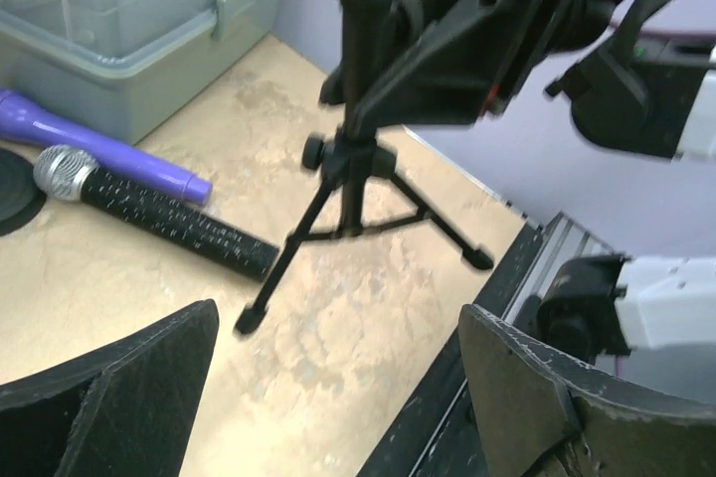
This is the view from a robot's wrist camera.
Query: If a curtain were drawn across the photo starting from the right edge, would the black silver-headed mic at (70, 178) be hidden before the centre is?
[a] yes
[b] no
Result: [b] no
Query: If the image were rotated 180 degrees, which side would the purple mic at (0, 109) be on, right or left?
[a] left
[b] right
Result: [b] right
Query: If the image were mistakenly rotated a full 360 degrees, which side of centre would the purple mic at (0, 109) land on, left or right?
[a] left
[b] right
Result: [a] left
